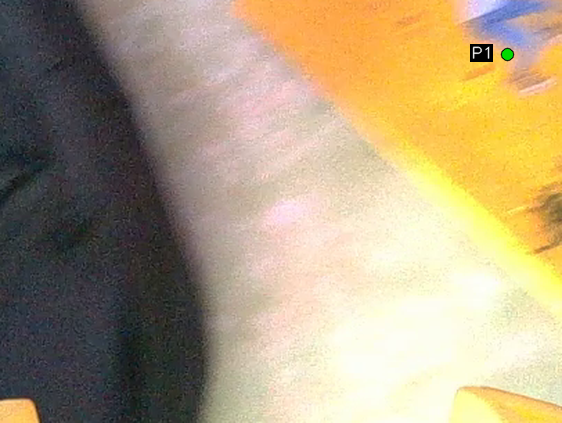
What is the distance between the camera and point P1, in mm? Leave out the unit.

173

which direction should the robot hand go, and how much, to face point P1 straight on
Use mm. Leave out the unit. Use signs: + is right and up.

[87, 44]

